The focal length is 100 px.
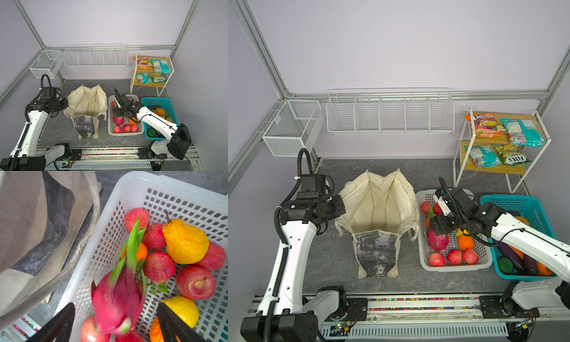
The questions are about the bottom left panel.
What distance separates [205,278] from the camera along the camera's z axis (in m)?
0.169

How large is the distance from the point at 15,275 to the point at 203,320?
1.062 feet

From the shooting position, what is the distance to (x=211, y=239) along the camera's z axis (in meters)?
0.187

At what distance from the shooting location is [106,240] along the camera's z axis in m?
0.193

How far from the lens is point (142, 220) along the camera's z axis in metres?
0.191

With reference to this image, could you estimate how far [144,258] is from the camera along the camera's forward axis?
0.623 ft

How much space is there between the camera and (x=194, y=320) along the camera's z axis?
16.6 cm

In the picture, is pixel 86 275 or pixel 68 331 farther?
pixel 86 275

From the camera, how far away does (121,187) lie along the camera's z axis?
169 mm

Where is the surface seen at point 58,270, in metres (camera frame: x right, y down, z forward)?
(-0.159, 0.037, 0.280)

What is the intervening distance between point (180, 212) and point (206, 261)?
9.7 cm

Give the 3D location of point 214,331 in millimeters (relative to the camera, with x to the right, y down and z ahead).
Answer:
(166, 115, 158)

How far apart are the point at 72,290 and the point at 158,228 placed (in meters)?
0.194

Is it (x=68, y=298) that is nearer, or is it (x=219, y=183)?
(x=68, y=298)

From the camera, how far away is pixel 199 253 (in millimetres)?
156

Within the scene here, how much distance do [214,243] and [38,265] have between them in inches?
13.42

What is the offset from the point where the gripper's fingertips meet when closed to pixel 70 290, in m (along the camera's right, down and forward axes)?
(-0.074, 0.006, 0.067)

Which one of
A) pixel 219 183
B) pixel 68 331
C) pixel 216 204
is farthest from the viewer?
pixel 219 183

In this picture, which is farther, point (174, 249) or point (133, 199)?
point (133, 199)

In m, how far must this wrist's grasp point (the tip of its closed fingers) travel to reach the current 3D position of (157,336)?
0.136

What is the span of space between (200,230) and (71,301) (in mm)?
246

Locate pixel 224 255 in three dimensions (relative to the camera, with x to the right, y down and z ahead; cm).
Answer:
(20.0, -0.1, 17.0)

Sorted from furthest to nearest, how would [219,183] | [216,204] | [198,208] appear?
1. [219,183]
2. [198,208]
3. [216,204]

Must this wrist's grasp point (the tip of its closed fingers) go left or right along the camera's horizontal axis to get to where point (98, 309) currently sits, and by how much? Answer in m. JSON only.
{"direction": "left", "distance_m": 0.020}

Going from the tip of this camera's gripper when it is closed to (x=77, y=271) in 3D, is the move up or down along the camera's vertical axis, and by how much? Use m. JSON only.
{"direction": "up", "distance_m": 0.024}

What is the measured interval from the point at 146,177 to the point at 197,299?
0.739ft

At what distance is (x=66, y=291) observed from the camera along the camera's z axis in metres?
0.164
